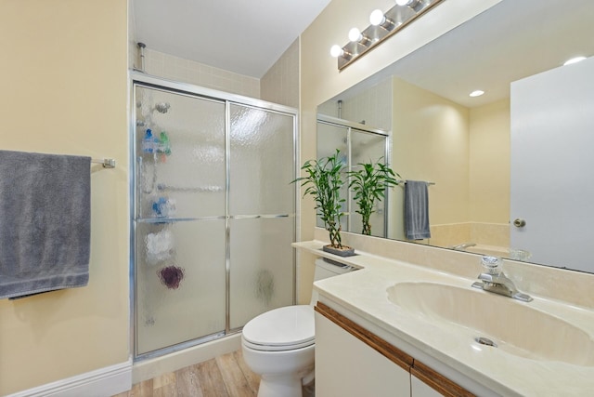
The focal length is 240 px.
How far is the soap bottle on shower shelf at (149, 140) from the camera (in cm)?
157.0
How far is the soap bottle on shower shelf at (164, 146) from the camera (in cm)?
162.7
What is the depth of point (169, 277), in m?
1.663
